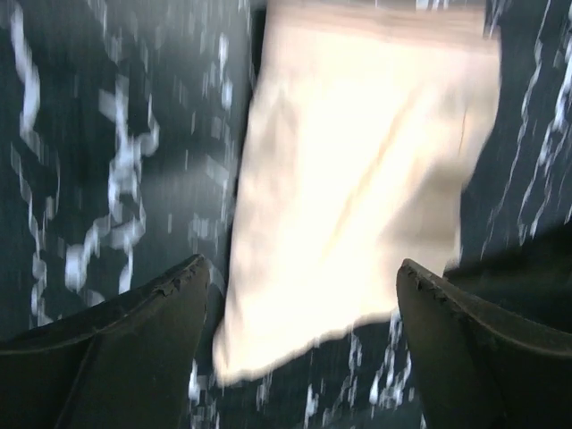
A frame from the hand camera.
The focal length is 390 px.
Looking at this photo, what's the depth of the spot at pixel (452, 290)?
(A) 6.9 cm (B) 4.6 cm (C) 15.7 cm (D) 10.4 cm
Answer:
(D) 10.4 cm
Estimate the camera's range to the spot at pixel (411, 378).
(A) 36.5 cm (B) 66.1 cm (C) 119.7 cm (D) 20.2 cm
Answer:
(A) 36.5 cm
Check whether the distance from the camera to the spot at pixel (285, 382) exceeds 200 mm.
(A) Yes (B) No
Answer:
(A) Yes
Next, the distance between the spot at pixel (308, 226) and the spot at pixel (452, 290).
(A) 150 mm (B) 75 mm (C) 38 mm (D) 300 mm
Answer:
(A) 150 mm
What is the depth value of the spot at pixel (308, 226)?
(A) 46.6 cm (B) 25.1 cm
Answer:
(B) 25.1 cm
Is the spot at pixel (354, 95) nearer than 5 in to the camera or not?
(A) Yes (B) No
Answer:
(B) No
